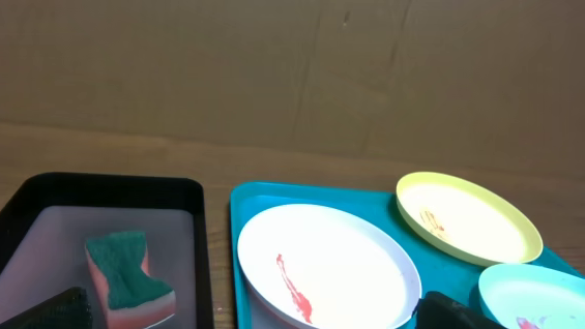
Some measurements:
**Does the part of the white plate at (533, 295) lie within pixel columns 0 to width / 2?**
no

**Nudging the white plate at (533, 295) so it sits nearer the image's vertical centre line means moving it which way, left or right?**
left

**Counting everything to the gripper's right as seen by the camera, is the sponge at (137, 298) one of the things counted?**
no

